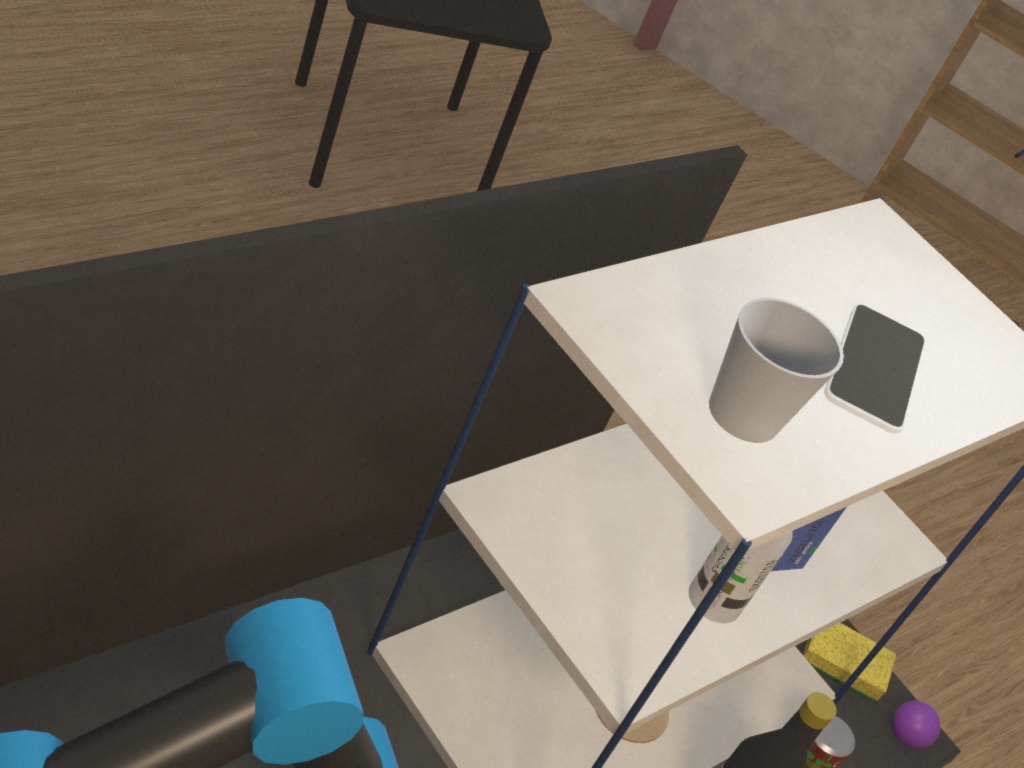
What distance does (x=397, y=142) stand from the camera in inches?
136.32

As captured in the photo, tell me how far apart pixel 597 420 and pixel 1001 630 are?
1203 mm

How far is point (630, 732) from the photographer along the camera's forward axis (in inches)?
65.06

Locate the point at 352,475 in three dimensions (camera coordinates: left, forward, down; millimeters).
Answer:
(206, 1905, 118)

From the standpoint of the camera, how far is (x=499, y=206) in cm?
166.0

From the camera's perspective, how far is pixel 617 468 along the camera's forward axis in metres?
1.553

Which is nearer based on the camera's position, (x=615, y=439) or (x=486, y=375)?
(x=486, y=375)

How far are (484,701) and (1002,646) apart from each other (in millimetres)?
1630

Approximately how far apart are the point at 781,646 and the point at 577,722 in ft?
0.981

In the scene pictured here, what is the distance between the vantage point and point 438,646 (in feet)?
5.440

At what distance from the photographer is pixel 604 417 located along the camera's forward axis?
220.8cm

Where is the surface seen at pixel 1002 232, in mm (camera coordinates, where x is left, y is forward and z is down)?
(-1183, 3560, -365)

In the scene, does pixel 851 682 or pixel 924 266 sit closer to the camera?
pixel 924 266

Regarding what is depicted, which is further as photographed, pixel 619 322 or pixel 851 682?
pixel 851 682

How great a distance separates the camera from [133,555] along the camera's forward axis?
68.78 inches

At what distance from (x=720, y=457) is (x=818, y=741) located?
0.524 metres

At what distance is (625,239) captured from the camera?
1870mm
